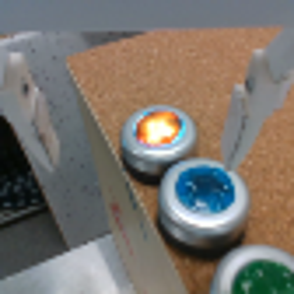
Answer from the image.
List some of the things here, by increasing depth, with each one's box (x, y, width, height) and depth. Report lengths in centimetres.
1. silver blue button light: [158, 158, 90, 90], 26.3 cm
2. black keyboard: [0, 119, 46, 105], 184.6 cm

